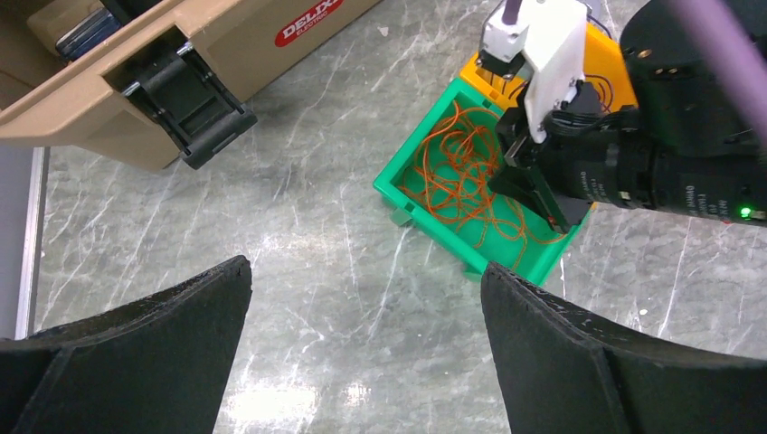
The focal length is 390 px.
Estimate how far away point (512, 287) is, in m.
0.11
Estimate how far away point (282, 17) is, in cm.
30.6
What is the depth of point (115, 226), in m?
0.37
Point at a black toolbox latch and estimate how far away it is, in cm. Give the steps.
Location: (176, 90)
Edge pixels: (146, 57), (225, 145)
Span in pixels = √((225 - 146)² + (145 - 57)²) = 118 px
Real span ≈ 6.8 cm
Depth = focal length × real span / span in pixels = 390 × 6.8 / 118 = 22.5 cm
